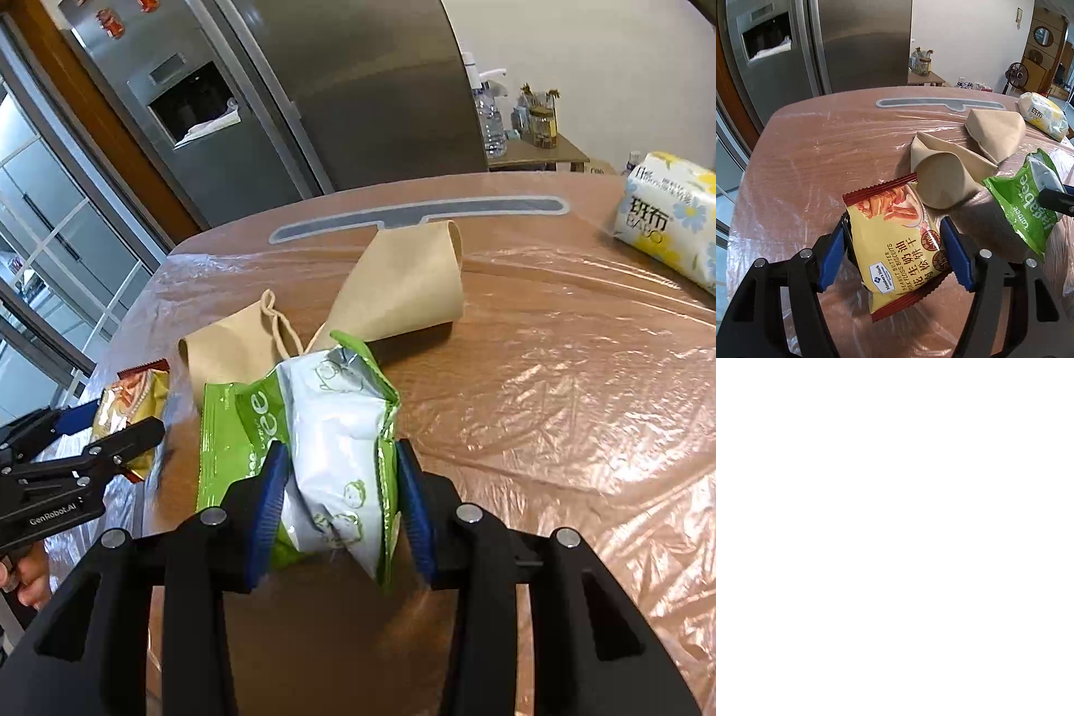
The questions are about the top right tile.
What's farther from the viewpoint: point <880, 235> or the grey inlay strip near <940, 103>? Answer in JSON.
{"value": "grey inlay strip near <940, 103>"}
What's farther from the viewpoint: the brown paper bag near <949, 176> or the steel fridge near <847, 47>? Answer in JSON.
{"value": "steel fridge"}
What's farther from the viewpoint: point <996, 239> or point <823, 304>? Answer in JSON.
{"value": "point <996, 239>"}
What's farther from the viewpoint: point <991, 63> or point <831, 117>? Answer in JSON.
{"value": "point <991, 63>"}
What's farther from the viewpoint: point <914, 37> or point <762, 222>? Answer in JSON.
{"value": "point <914, 37>"}
